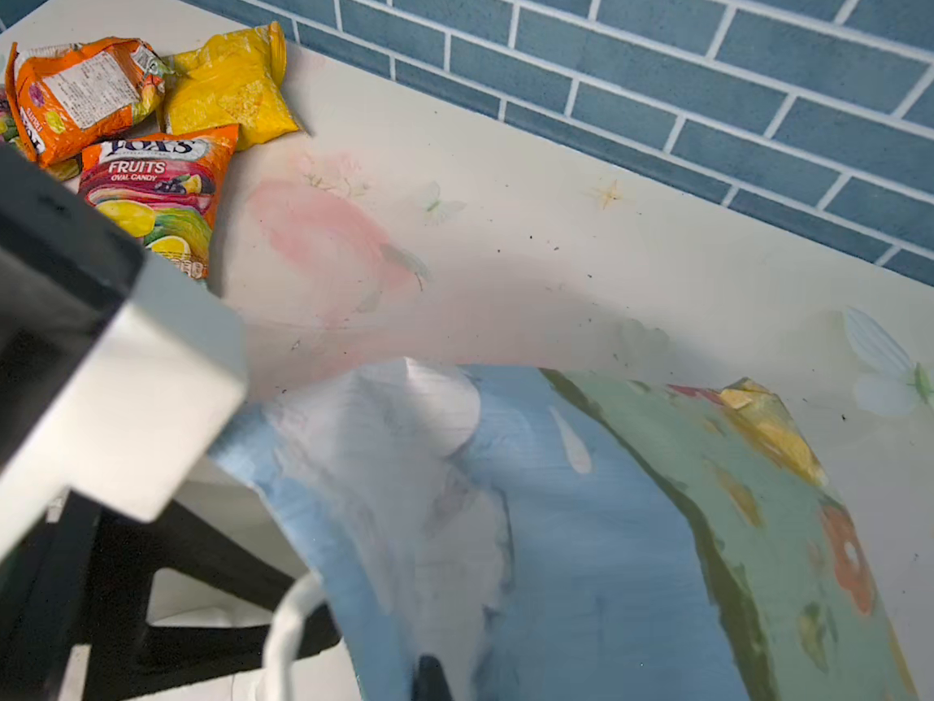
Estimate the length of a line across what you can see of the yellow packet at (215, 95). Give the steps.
Actual span: about 11.0 cm
Endpoints: (164, 108), (282, 79)
Apparent span = sqrt((282 - 164)^2 + (108 - 79)^2) = 122 px
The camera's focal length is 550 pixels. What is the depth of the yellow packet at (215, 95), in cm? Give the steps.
Depth = focal length * actual span / apparent span = 550 * 11.0 / 122 = 49.6 cm
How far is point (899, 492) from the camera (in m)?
0.352
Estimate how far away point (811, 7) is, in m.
0.354
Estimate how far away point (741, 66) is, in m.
0.397
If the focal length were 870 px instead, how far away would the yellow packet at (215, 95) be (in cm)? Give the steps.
Depth = focal length * actual span / apparent span = 870 * 11.0 / 122 = 78.4 cm
